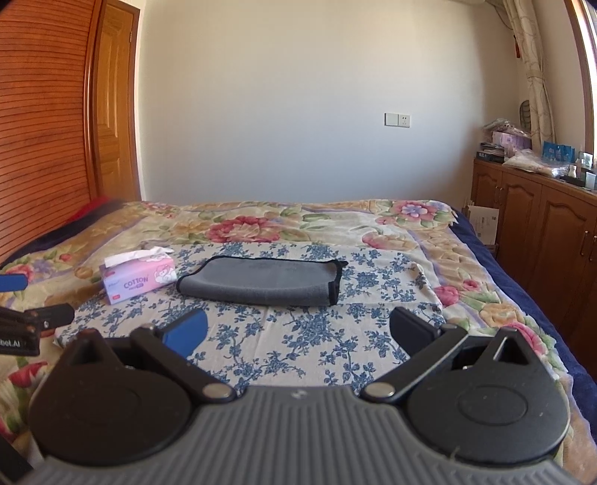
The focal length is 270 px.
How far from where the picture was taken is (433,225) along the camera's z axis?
91.4cm

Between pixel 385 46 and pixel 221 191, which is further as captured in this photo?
pixel 221 191

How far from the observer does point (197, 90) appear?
1671 millimetres

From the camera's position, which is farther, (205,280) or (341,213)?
(341,213)

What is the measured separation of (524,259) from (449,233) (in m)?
0.68

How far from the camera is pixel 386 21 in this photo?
1336 mm

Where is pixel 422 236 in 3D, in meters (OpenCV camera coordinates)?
(0.392, -0.024, 0.822)

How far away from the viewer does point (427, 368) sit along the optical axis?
0.206 feet

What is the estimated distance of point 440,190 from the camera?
1.73 meters

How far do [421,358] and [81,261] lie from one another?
0.89 meters

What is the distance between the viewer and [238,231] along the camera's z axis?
91.3 centimetres

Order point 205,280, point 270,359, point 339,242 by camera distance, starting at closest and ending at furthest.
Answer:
1. point 270,359
2. point 205,280
3. point 339,242

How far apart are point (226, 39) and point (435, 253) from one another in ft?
6.21

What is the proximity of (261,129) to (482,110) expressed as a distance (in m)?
1.57

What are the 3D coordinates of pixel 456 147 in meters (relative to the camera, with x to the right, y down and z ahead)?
(1.080, -0.668, 1.603)

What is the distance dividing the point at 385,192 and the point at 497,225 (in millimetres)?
791

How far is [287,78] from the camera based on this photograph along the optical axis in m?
1.59

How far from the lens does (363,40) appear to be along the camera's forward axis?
1.43 m

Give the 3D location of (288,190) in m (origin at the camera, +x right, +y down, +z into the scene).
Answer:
(-0.078, -0.372, 1.888)

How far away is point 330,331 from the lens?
401 mm

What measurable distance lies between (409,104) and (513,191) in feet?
2.85

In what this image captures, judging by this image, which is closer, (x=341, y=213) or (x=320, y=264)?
(x=320, y=264)

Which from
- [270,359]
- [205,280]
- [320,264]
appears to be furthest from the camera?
[320,264]
